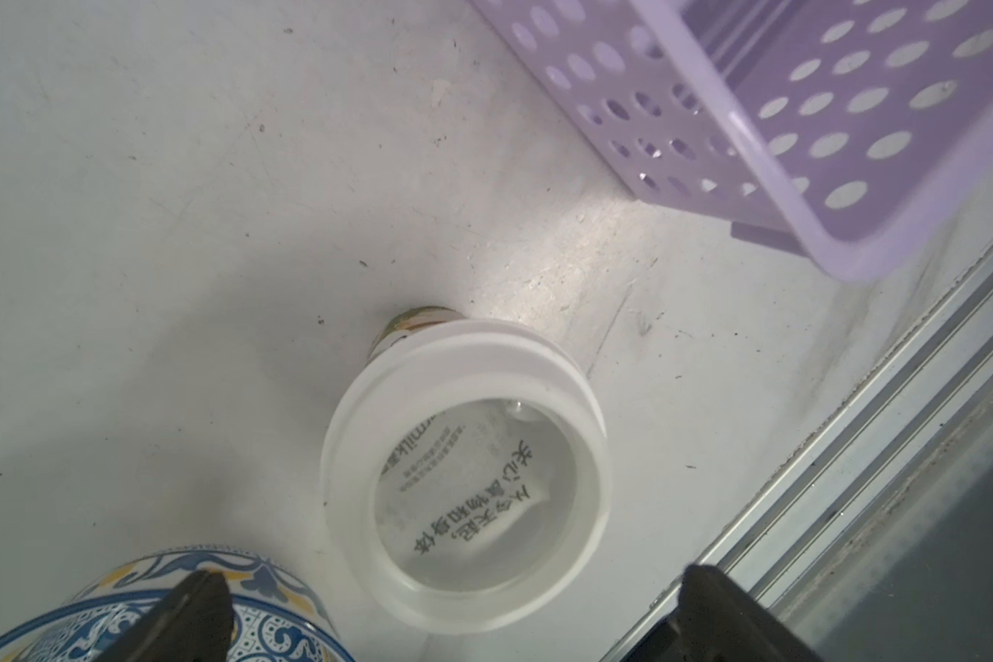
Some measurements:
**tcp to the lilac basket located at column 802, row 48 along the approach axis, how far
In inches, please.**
For the fingertips to be even with the lilac basket located at column 802, row 48, the arm must advance 5.0in.

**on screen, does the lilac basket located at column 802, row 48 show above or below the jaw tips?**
The lilac basket located at column 802, row 48 appears above the jaw tips in the camera image.

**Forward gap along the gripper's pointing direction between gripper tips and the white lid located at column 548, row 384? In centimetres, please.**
Counting only the direction the gripper points, the white lid located at column 548, row 384 is ahead of the jaw tips by 2.6cm.

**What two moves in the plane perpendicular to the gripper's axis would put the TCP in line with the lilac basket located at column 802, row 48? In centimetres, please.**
Aligning the claw with the lilac basket located at column 802, row 48 in gripper coordinates takes 12.7cm right and 8.9cm up.

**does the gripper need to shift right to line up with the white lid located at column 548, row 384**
yes

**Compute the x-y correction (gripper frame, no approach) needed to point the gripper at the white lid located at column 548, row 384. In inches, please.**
To center the white lid located at column 548, row 384 on the tool axis, the gripper moves 1.0in right and 1.1in up.

